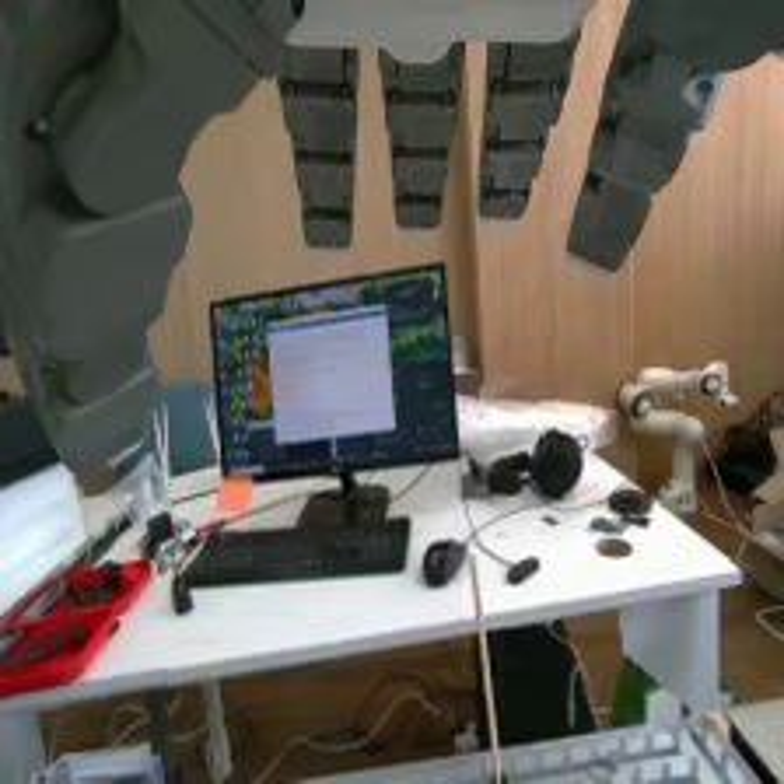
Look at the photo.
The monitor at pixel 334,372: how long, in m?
0.535m.
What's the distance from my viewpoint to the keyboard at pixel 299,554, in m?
0.937m.
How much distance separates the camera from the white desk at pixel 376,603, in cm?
79.0cm.
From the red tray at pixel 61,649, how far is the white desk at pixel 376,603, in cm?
51.2cm.
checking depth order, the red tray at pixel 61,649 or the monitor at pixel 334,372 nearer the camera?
The red tray.
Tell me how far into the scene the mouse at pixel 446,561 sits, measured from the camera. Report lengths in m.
0.819m.
